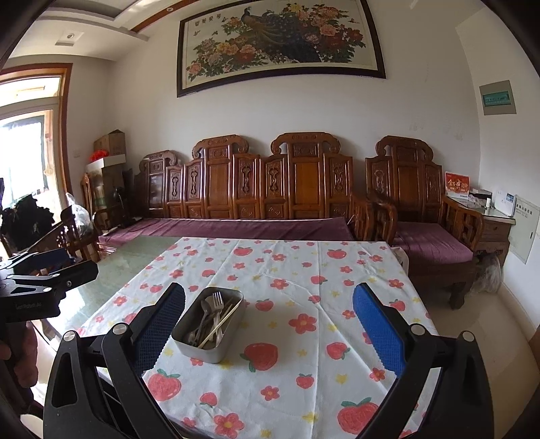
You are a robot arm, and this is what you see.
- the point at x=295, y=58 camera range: 122.9 cm
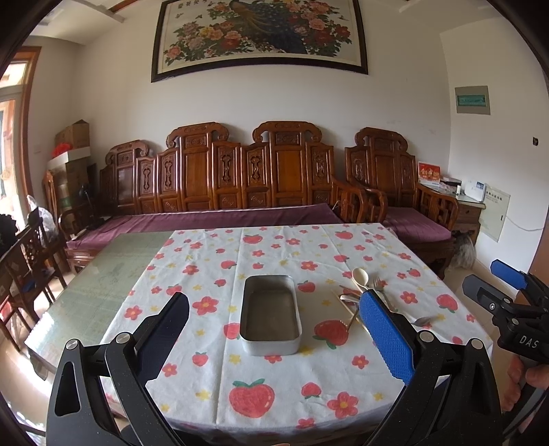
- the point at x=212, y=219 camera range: 136.6 cm
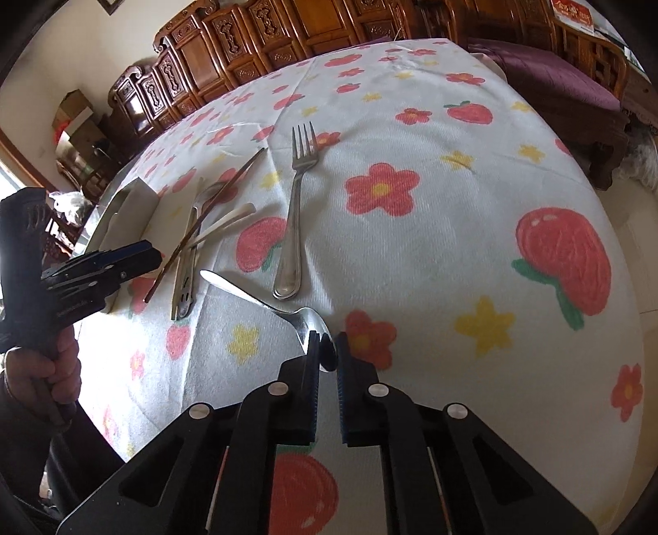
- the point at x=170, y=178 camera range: 35.1 cm
